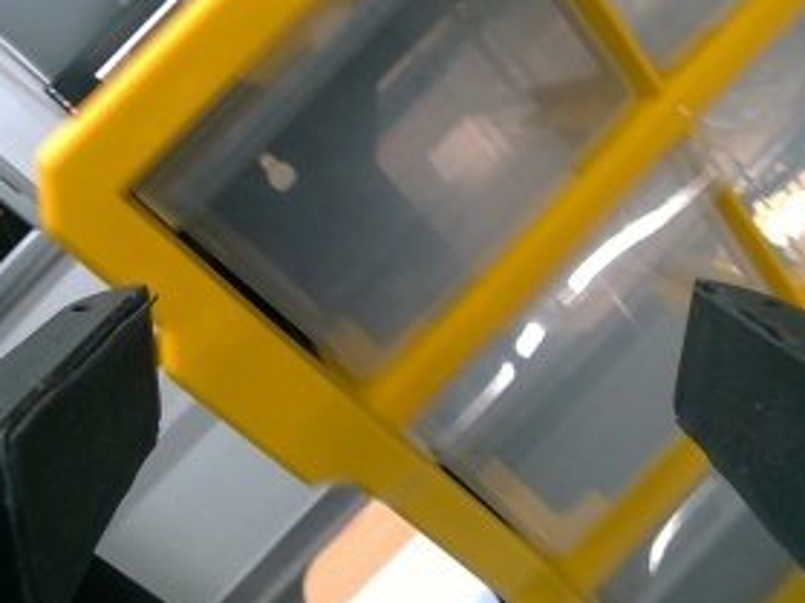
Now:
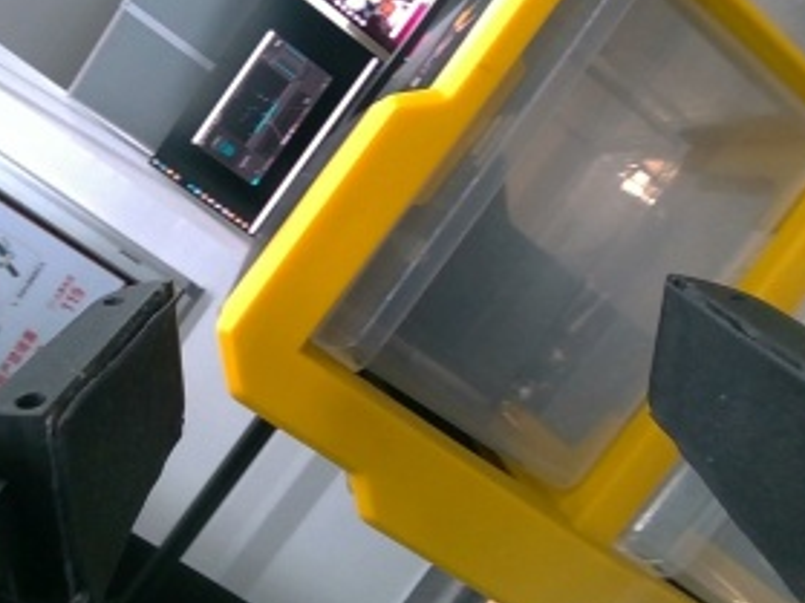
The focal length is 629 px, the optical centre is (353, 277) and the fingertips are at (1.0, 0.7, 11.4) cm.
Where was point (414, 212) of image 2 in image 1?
[250, 90]
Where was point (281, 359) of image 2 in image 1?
[100, 201]
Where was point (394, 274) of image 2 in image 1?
[218, 148]
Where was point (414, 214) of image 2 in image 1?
[249, 93]
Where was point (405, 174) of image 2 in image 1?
[242, 43]
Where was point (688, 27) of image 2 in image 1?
out of view
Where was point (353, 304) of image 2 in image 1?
[178, 169]
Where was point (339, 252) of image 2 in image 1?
[167, 108]
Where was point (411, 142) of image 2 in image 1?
[251, 11]
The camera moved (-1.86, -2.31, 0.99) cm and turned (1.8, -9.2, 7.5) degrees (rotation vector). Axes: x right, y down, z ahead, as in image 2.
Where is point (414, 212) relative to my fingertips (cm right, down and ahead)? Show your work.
Match in image 1: (250, 90)
Lens distortion: small
Corrected for the turn = (250, 90) rotated by (-1.8, 9.2, -7.5) degrees = (330, 122)
Parallax in y = 122 - 212 = -90 px
Pixels from centre = 122 - 277 = -155 px
Depth = (focal length * move down - pixels from centre * move ahead) / parallax = (629 * (-2.31) - (-155) * 0.99) / (-90) = (-1452.99 - (-153.45)) / (-90) = -1299.54 / (-90) = 14.4 cm
Right of the camera = (x - centre x) * depth / focal length = (414 - 353) * 14.4 / 629 = 1.4 cm
Down from the camera = (y - centre y) * depth / focal length = (212 - 277) * 14.4 / 629 = -1.5 cm
Offset = (right, down, depth) - fingertips = (1.4, -1.5, 14.4) - (1.0, 0.7, 11.4) = (0.4, -2.2, 3.0) cm
Between the fingers? no
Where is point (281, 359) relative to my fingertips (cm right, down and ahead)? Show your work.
Match in image 1: (100, 201)
Lens distortion: small
Corrected for the turn = (100, 201) rotated by (-1.8, 9.2, -7.5) degrees = (205, 250)
Parallax in y = 250 - 359 = -109 px
Pixels from centre = 250 - 277 = -27 px
Depth = (focal length * move down - pixels from centre * move ahead) / parallax = (629 * (-2.31) - (-27) * 0.99) / (-109) = (-1452.99 - (-26.73)) / (-109) = -1426.26 / (-109) = 13.1 cm
Right of the camera = (x - centre x) * depth / focal length = (281 - 353) * 13.1 / 629 = -1.5 cm
Down from the camera = (y - centre y) * depth / focal length = (359 - 277) * 13.1 / 629 = 1.7 cm
Offset = (right, down, depth) - fingertips = (-1.5, 1.7, 13.1) - (1.0, 0.7, 11.4) = (-2.5, 1.0, 1.7) cm
Between the fingers? maybe
